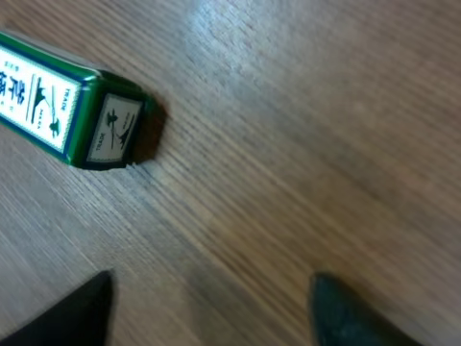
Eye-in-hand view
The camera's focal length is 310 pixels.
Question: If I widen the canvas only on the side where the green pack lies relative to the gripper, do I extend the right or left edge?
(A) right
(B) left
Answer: (B)

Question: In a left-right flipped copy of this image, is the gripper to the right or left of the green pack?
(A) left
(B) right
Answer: (A)

